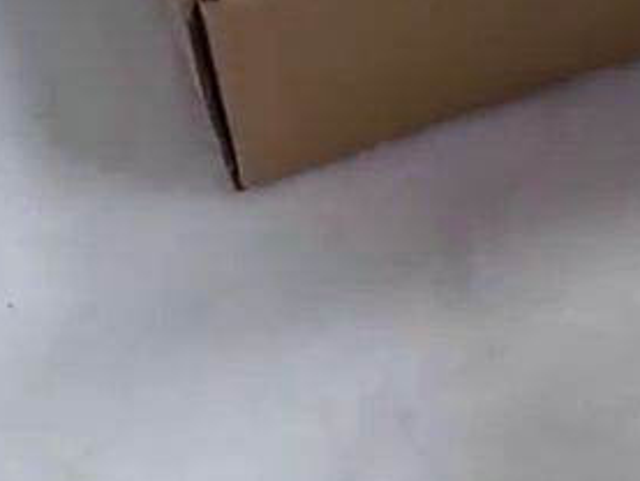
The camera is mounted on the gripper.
What's the depth to point <613, 165>?
[A] 40 cm
[B] 19 cm
Answer: [B] 19 cm
How much is the distance from point <613, 165> to point <118, 232>?
[A] 16 cm
[B] 31 cm
[C] 8 cm
[D] 4 cm
Answer: [C] 8 cm
Looking at this photo, what's the depth of point <220, 234>?
[A] 8 cm
[B] 27 cm
[C] 18 cm
[D] 12 cm
Answer: [C] 18 cm
Give me the depth of point <116, 285>.
[A] 9 cm
[B] 18 cm
Answer: [B] 18 cm
How far would I have to move to get from point <220, 234> to point <123, 211> in a straight line? A rough figure will do.
Answer: 2 cm.
distance camera point <585, 72>
[A] 10 cm
[B] 39 cm
[C] 76 cm
[D] 20 cm
Answer: [D] 20 cm
Camera distance of point <118, 232>?
[A] 30 cm
[B] 18 cm
Answer: [B] 18 cm
Checking: how far is point <123, 211> from my camera right now?
[A] 18 cm
[B] 9 cm
[C] 13 cm
[D] 26 cm
Answer: [A] 18 cm
